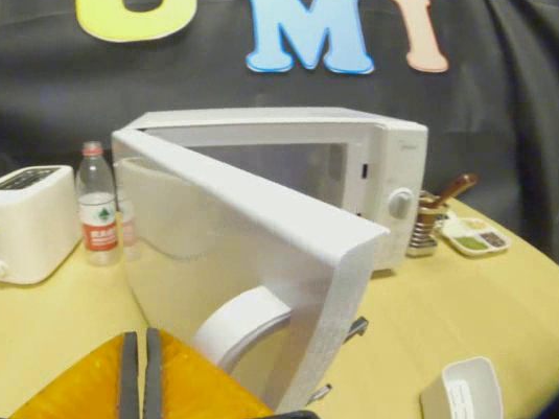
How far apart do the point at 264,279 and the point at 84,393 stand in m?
0.09

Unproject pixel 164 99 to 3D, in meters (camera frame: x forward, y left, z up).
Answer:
(0.725, 0.261, 0.300)

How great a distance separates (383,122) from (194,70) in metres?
0.50

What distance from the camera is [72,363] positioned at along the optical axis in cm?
31.1

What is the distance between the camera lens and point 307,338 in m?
0.13

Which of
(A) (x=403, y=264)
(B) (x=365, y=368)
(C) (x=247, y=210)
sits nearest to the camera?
(C) (x=247, y=210)

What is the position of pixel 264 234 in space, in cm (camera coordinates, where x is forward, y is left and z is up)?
(14.9, 0.6, -1.2)

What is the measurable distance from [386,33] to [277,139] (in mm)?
719

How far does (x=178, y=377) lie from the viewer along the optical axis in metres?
0.10

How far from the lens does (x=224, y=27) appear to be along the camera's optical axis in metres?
0.71

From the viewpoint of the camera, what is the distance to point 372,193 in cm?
49.9

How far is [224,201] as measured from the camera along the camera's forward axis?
0.566 ft

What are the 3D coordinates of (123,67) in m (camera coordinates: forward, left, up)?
(0.655, 0.340, 0.384)

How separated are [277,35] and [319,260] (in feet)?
2.68

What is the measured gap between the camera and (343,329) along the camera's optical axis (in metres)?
0.14

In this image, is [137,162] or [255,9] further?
[255,9]

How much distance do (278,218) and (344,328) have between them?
0.07m

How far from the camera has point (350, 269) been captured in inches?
4.92

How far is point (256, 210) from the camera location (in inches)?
6.07

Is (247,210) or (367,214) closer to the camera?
(247,210)

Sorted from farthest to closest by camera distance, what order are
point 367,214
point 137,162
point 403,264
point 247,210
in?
point 403,264 → point 367,214 → point 137,162 → point 247,210

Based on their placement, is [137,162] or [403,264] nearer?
[137,162]

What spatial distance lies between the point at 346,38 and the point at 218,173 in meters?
0.83
